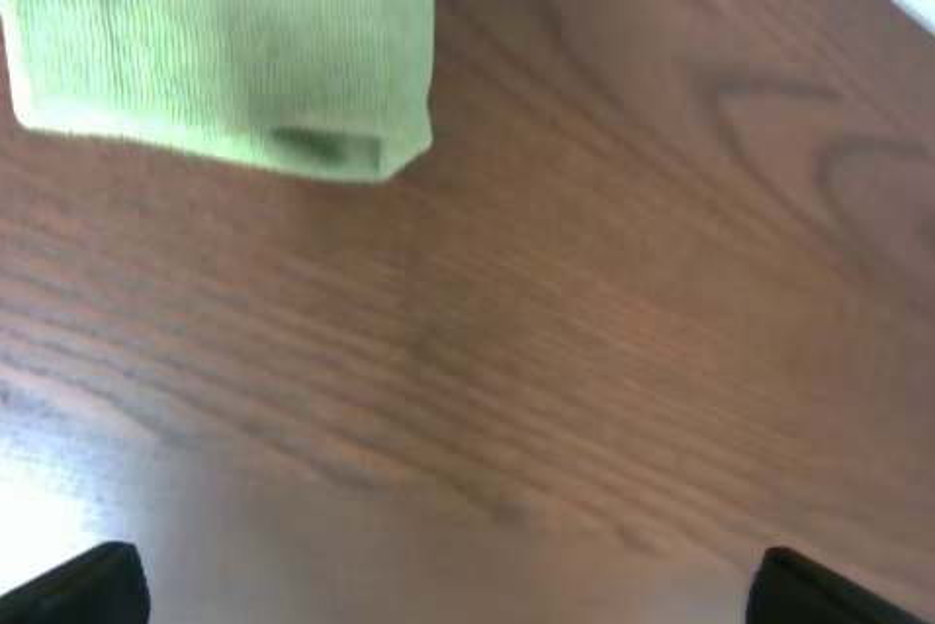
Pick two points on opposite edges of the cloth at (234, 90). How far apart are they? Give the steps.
Actual size ~ 13.4 cm
Endpoints: (12, 90), (427, 90)
Apparent size = 427 - 12 = 415 px
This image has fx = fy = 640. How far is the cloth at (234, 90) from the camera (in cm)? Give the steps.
Distance from the camera = focal length * actual size / apparent size = 640 * 13.4 / 415 = 20.7 cm
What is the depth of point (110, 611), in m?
0.087
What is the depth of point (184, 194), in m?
0.257
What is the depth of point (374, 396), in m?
0.296
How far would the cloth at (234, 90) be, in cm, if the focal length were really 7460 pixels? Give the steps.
Distance from the camera = focal length * actual size / apparent size = 7460 * 13.4 / 415 = 240.9 cm
